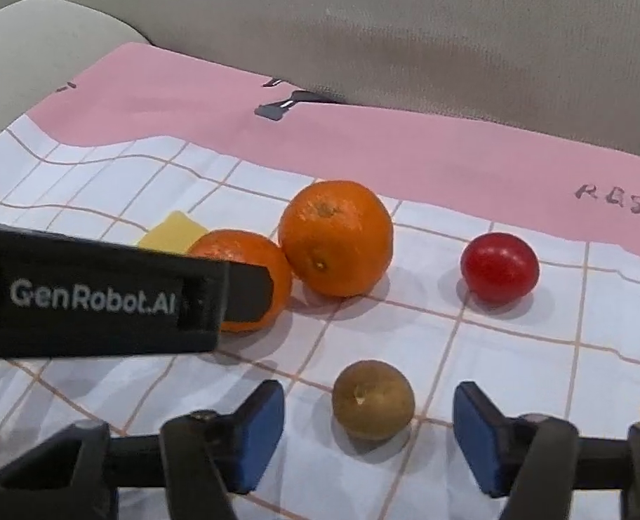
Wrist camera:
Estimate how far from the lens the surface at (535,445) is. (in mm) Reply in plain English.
The surface at (535,445) lies at roughly 84 mm from the camera.

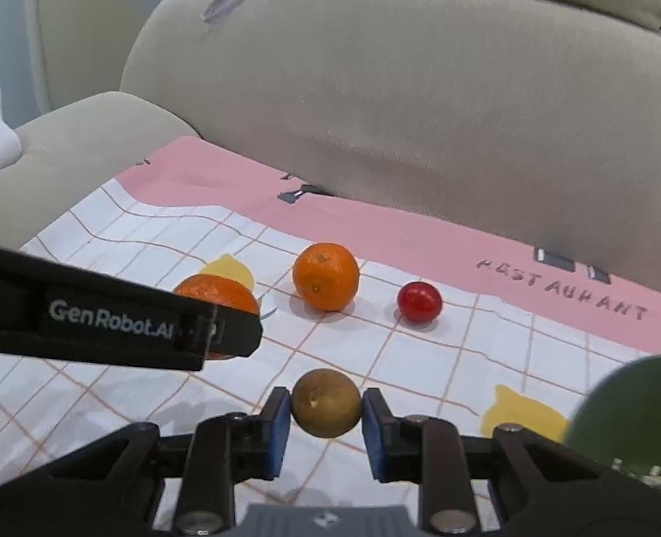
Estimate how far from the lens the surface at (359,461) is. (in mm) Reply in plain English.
The surface at (359,461) lies at roughly 209 mm from the camera.

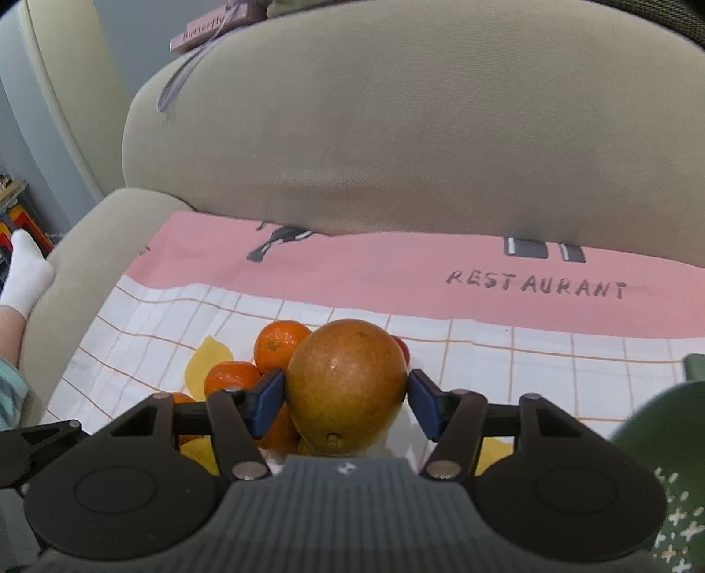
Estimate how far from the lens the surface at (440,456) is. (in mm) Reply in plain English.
The surface at (440,456) lies at roughly 63 mm from the camera.

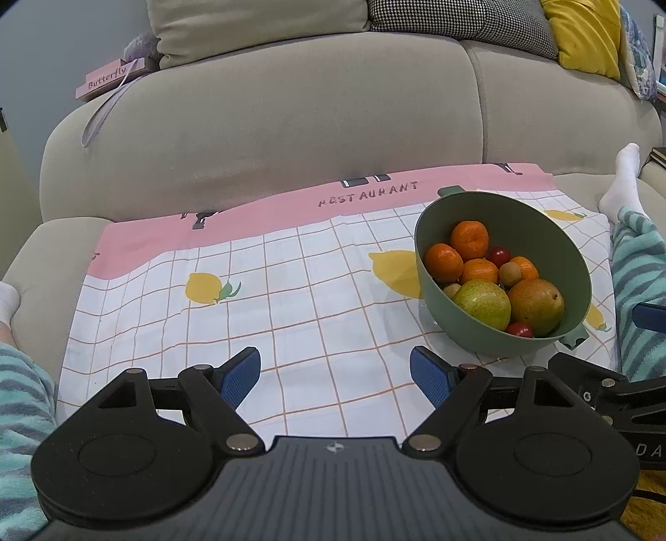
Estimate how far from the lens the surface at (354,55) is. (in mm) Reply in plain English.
The surface at (354,55) lies at roughly 448 mm from the camera.

